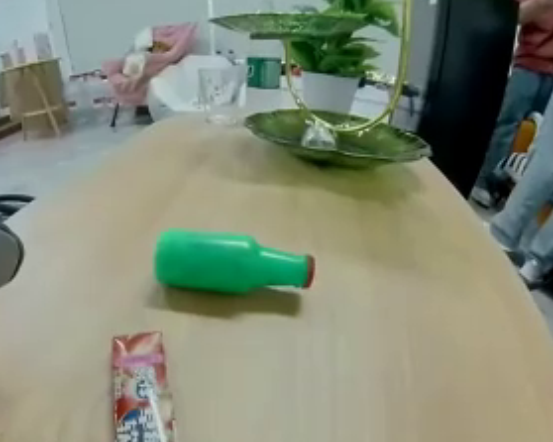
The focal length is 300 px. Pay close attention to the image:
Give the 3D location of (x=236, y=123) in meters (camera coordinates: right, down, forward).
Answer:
(-0.067, -0.188, 0.603)

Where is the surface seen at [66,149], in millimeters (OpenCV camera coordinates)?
(-1590, -681, 2051)

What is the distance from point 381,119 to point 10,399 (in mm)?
461

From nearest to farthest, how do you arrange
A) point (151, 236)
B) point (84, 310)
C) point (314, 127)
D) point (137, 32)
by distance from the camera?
point (84, 310), point (151, 236), point (314, 127), point (137, 32)

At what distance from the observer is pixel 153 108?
2.242 metres

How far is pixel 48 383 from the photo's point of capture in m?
0.100

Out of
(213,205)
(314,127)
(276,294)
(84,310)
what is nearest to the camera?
(84,310)

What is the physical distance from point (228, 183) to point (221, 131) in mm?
236

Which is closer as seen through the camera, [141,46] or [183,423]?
[183,423]

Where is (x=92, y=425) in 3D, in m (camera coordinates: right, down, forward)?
(-0.072, 0.087, 0.090)

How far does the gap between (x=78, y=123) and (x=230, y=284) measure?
3.500 metres

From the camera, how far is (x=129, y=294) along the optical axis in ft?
0.548

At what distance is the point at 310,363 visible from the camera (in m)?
0.150

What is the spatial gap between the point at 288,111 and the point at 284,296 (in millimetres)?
409

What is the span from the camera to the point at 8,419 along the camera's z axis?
0.076m

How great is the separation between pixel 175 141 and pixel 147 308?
373 millimetres

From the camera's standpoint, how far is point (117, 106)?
2.657m

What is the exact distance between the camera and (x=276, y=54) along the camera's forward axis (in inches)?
22.51

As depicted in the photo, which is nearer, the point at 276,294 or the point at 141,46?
the point at 276,294

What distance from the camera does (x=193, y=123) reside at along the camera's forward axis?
0.587 metres

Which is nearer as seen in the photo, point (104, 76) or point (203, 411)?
point (203, 411)

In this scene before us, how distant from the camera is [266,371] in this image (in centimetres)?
14.0

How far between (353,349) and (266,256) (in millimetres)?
71
